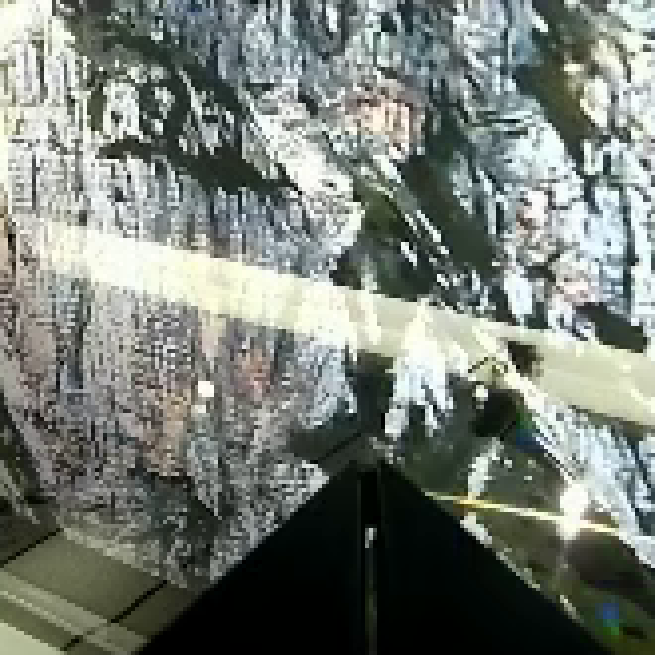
> Which object, the surface at <192, 267> or the surface at <573, 323>, has more distance to the camera?
A: the surface at <192, 267>
B: the surface at <573, 323>
A
> How far into the scene is the surface at <486, 426>, counting from the camera?
A: 34.1 cm
B: 74.2 cm
A
> From the camera, how far is the surface at <609, 573>?
A: 71.0 cm
B: 149.1 cm
C: 16.1 cm
D: 33.8 cm
D
> Report the depth value at the surface at <430, 319>.
A: 20.8 cm
B: 33.9 cm
B
> What's the depth of the surface at <140, 410> in this frame?
A: 29.1 cm
B: 42.1 cm
B
> Check: the surface at <29, 446> nearer than 90 cm to camera?
A: Yes
B: No
A
